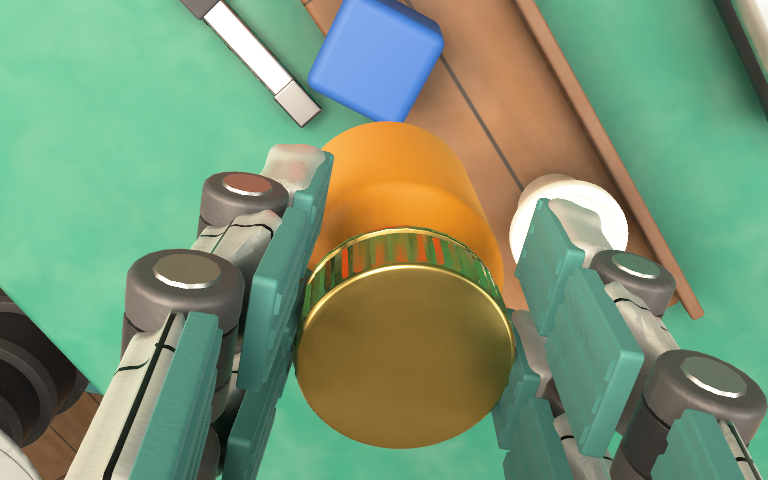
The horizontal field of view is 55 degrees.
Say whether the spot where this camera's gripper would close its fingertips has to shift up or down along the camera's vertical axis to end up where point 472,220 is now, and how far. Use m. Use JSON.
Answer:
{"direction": "up", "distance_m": 0.020}

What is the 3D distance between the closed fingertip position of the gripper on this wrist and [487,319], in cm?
1.5

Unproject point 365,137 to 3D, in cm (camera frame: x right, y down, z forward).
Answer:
(-0.5, -2.9, 20.4)

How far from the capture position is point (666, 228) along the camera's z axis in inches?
17.44

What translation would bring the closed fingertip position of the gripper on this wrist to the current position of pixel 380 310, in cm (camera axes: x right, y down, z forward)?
(-0.7, -0.1, -0.4)

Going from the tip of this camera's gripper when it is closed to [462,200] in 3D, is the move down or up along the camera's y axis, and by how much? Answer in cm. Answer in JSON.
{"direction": "up", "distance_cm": 2.4}

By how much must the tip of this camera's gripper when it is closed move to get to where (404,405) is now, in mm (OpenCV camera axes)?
(-2, 20, 6)

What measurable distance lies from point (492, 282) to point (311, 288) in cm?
3.8

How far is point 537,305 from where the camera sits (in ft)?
0.47

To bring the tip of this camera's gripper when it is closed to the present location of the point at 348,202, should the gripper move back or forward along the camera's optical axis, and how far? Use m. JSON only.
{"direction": "forward", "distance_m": 0.020}

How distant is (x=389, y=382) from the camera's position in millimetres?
151

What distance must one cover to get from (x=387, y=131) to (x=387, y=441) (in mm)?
89

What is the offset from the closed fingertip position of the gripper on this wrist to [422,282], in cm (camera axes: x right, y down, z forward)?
(0.2, -0.7, -0.6)

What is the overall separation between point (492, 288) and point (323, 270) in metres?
0.04

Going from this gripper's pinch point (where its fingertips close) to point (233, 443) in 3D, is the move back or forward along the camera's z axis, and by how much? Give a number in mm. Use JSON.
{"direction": "back", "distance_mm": 37}

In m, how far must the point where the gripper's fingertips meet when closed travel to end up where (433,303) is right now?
0.006

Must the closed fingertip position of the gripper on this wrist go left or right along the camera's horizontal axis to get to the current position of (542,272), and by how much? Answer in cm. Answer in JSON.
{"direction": "right", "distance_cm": 2.5}

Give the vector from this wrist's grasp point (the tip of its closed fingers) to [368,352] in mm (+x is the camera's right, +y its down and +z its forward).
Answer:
(-9, 8, 0)

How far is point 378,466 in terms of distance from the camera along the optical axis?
1.716 ft

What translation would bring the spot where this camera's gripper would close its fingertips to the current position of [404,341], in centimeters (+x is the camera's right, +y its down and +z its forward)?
(-0.2, 0.5, -0.1)
